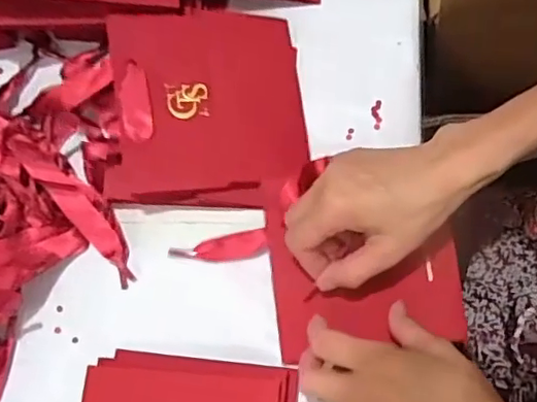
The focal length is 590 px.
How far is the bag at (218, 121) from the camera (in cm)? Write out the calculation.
Endpoints: (109, 165), (303, 165)
Physical size ≈ 15.3 cm
Size in pixels = 303 − 109 = 194 px
Distance = focal length × physical size ÷ size in pixels = 590 × 15.3 ÷ 194 = 46.5 cm
